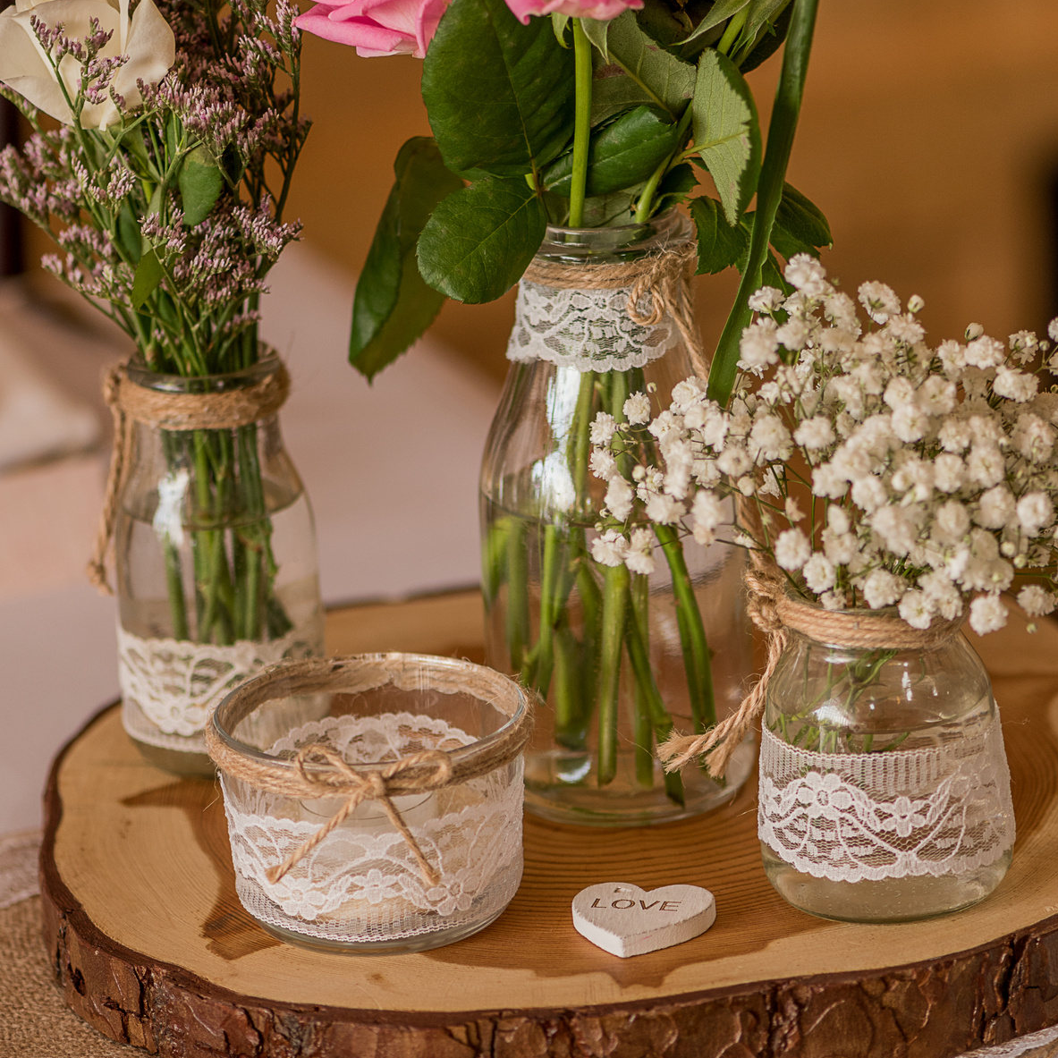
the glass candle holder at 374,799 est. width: 8.1 centimeters
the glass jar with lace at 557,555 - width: 7.2 centimeters
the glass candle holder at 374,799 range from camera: 66.9 centimeters
